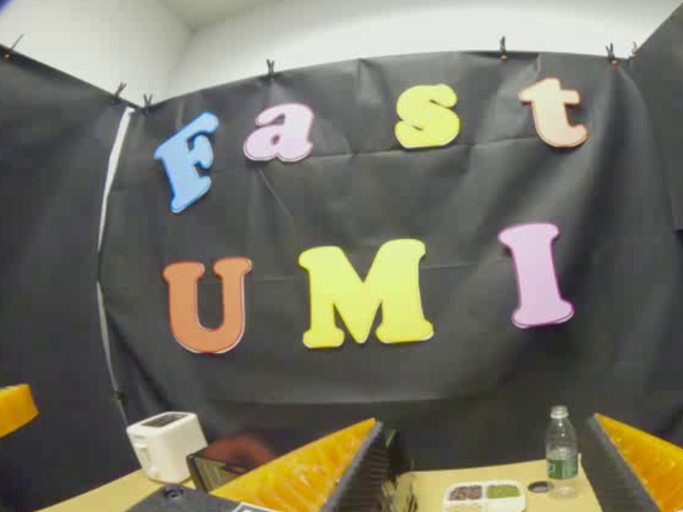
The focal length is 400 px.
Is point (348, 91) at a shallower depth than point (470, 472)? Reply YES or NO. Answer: NO
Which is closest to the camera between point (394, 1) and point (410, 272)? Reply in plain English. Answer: It's point (410, 272).
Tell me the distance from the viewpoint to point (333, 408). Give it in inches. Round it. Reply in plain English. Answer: It's 39 inches away.
